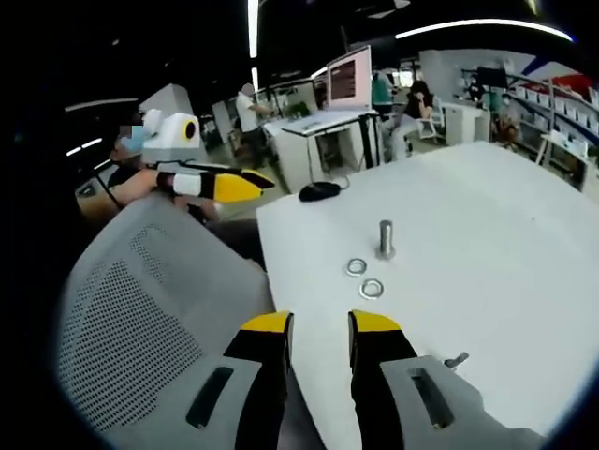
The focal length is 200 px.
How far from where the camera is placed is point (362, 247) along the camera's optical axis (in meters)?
0.346

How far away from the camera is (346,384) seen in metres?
0.169

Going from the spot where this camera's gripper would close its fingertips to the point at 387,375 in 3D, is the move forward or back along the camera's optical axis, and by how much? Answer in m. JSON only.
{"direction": "back", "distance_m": 0.078}

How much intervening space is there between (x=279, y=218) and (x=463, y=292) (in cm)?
42.5

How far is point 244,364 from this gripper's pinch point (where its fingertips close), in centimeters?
8.1

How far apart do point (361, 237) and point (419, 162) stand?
43.2cm

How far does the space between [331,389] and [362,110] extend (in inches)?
28.95

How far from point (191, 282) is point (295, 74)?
4921 mm

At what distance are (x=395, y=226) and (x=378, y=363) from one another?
1.125 feet

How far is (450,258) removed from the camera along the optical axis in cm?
27.1

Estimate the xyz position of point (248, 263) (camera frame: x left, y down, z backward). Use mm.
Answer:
(112, 69, -328)

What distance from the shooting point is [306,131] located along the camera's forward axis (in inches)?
21.24

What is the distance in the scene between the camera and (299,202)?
537 millimetres

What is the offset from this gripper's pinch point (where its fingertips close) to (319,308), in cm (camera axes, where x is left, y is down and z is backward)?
(0.2, 6.6, -13.9)

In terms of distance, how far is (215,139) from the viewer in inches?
158.61

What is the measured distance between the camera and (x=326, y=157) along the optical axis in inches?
100.80

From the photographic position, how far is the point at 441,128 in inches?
102.14

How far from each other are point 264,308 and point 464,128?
3.576 m

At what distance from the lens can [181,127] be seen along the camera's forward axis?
7.22 inches

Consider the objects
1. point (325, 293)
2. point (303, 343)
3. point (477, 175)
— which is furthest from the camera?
point (477, 175)

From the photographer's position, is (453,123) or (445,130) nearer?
(453,123)

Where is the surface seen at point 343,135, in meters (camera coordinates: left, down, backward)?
(-0.363, -1.065, -2.196)

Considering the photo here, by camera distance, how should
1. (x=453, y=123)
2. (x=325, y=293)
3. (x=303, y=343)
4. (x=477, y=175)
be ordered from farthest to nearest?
(x=453, y=123) > (x=477, y=175) > (x=325, y=293) > (x=303, y=343)

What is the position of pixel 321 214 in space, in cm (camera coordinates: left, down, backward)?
(-2.0, -2.3, -46.3)

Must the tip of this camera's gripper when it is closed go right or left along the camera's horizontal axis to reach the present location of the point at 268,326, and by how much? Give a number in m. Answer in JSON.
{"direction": "left", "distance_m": 0.033}

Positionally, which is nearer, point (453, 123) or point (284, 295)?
point (284, 295)

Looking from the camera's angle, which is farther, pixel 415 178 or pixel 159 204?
pixel 415 178
